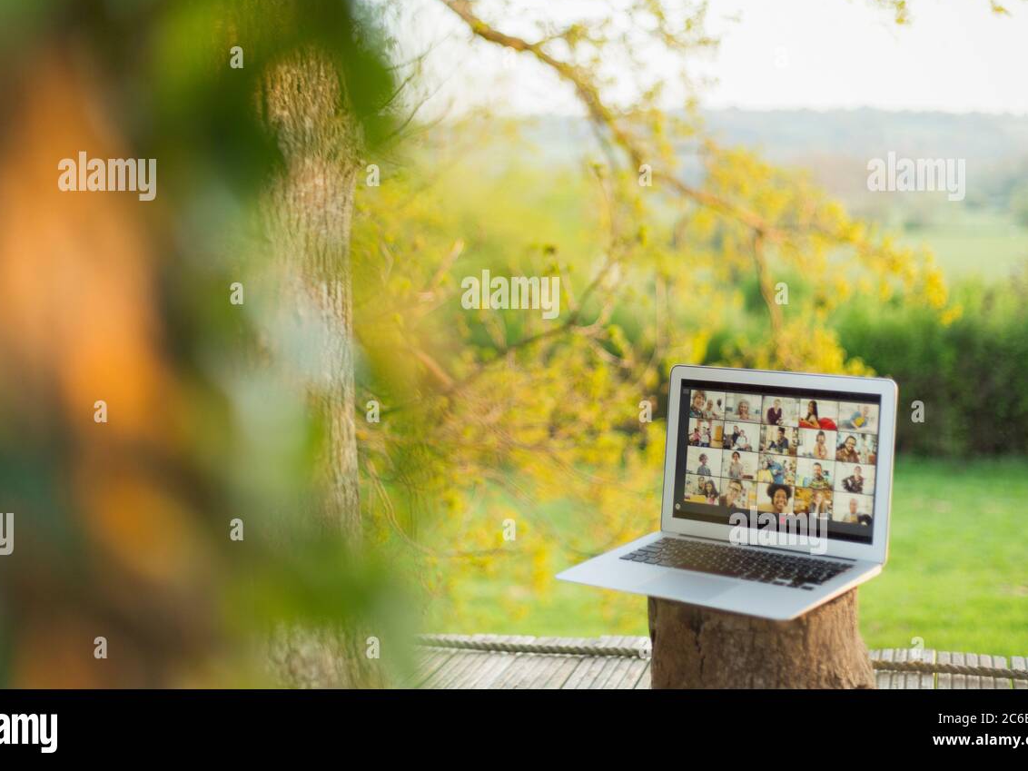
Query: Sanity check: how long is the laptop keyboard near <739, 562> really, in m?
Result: 0.27 meters
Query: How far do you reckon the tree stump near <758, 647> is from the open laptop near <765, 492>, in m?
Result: 0.19 meters
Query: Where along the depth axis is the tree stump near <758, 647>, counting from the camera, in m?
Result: 2.00 meters
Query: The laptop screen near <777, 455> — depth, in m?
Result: 2.05 meters
